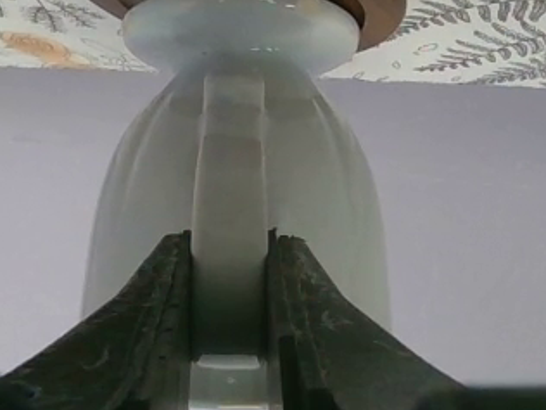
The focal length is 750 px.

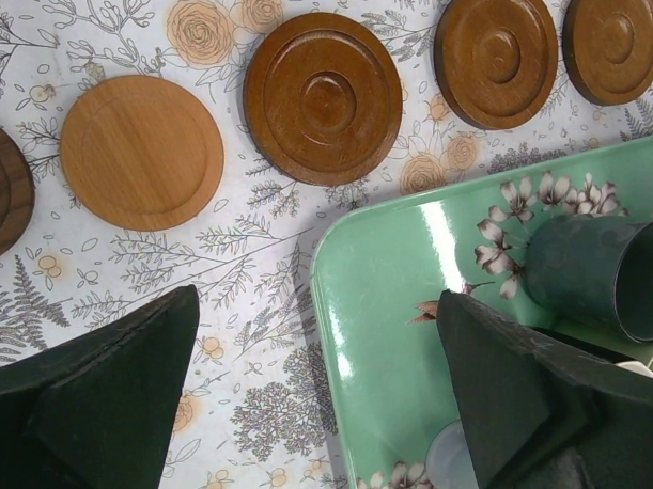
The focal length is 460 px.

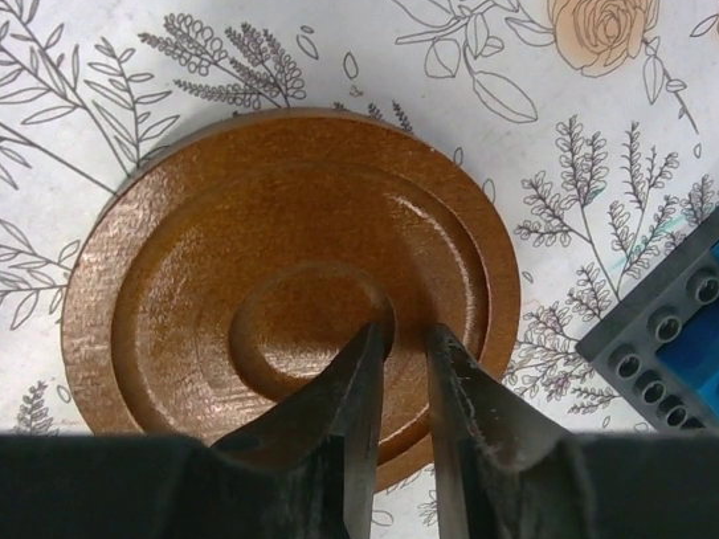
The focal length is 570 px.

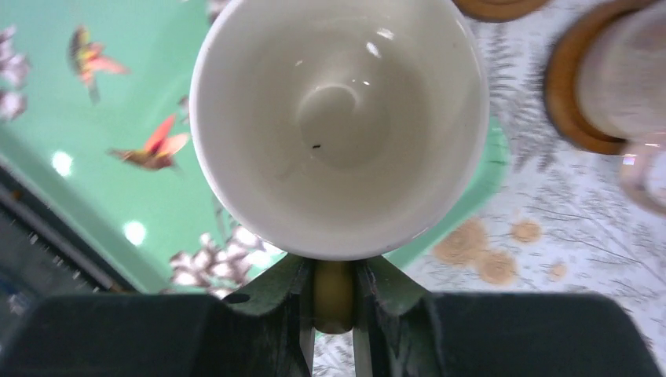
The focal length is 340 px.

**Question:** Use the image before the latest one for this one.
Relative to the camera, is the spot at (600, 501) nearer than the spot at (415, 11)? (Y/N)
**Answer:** Y

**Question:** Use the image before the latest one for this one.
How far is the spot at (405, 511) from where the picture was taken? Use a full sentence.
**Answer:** The camera sees the spot at (405, 511) at a depth of 18.7 cm.

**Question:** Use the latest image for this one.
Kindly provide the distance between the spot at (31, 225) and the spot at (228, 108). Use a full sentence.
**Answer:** The real-world distance between the spot at (31, 225) and the spot at (228, 108) is approximately 33.4 cm.

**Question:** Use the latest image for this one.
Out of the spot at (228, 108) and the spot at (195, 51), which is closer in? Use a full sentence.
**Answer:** Of the spot at (195, 51) and the spot at (228, 108), the one nearer the lens is the spot at (228, 108).

